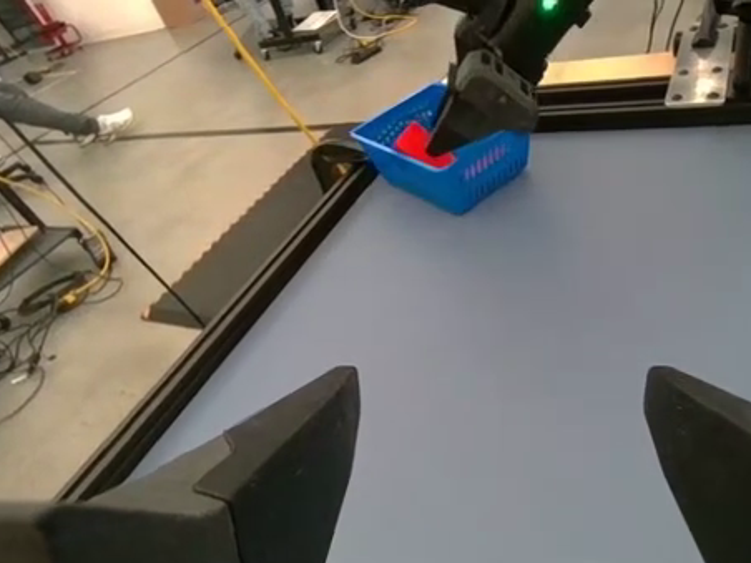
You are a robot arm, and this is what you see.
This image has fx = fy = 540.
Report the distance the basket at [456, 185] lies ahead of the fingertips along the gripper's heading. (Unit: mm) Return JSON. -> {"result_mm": 363}
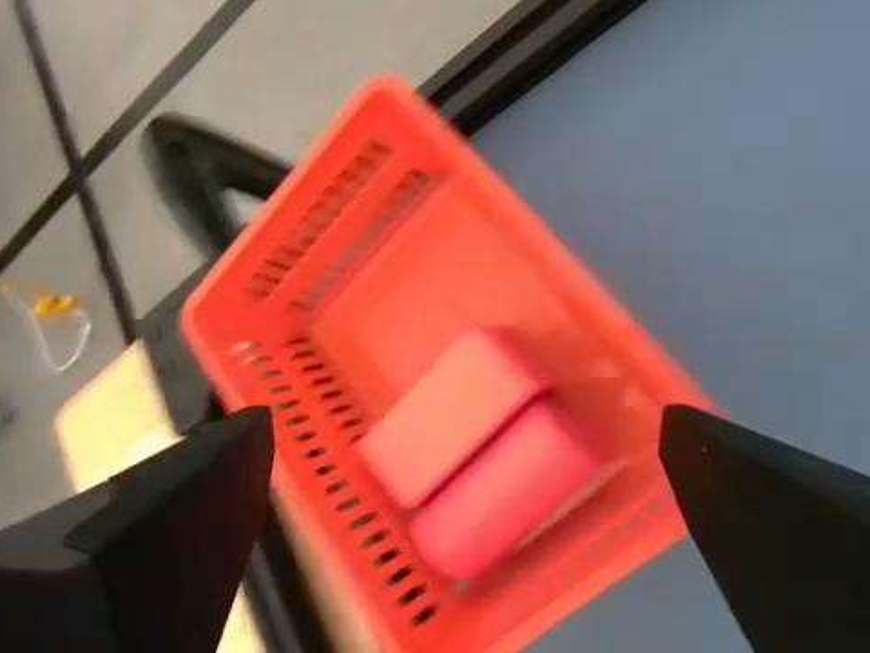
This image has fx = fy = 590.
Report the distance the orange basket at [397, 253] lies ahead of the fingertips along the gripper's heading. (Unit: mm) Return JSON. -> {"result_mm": 134}
